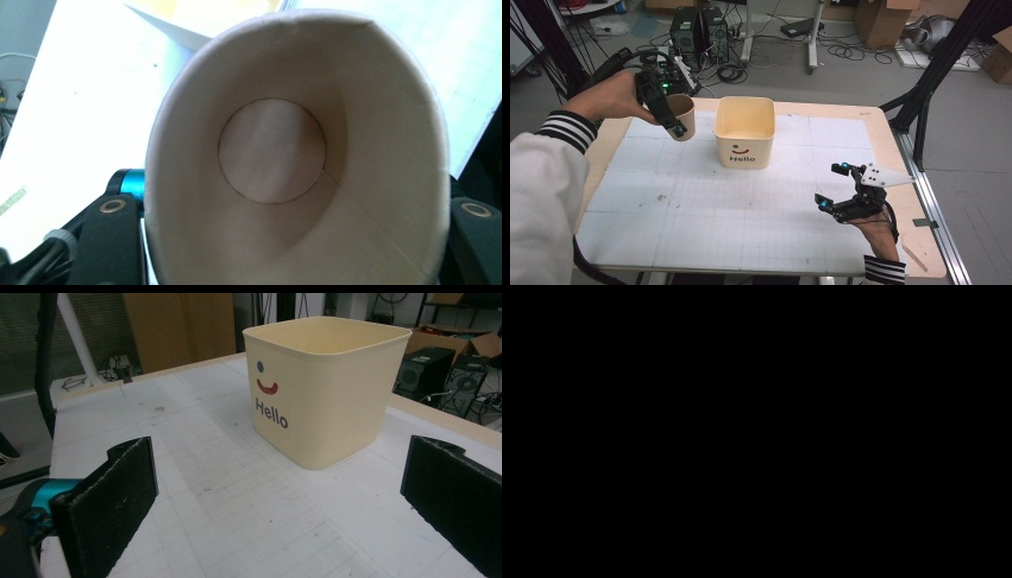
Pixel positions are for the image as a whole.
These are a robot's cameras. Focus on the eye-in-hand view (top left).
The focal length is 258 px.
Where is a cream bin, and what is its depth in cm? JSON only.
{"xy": [202, 18], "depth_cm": 33.1}
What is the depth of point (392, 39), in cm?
5.8
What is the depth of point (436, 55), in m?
0.31
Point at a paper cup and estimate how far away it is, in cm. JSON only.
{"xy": [296, 154], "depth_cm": 12.3}
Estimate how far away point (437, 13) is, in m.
0.31
